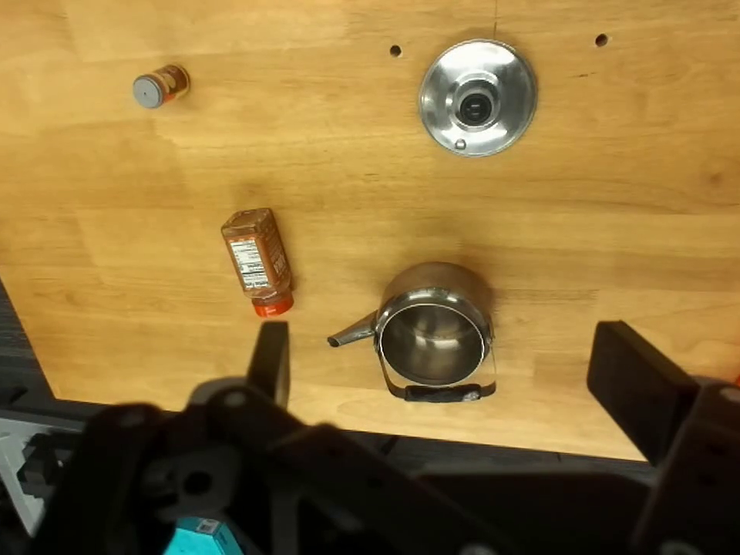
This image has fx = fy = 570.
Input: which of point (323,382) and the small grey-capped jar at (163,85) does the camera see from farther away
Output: Point (323,382).
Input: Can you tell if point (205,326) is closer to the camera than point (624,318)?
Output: No.
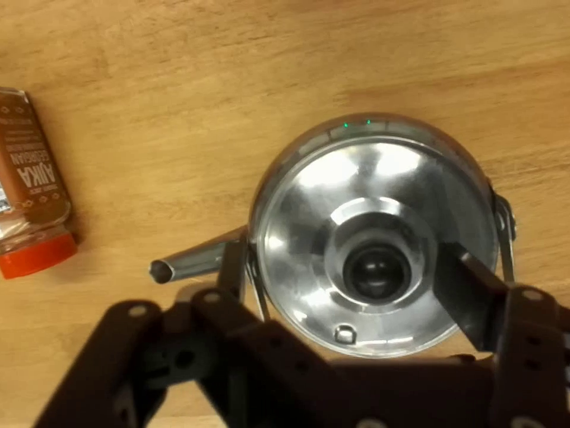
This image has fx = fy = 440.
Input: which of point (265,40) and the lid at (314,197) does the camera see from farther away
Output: Point (265,40).
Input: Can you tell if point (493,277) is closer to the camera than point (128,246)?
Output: Yes.
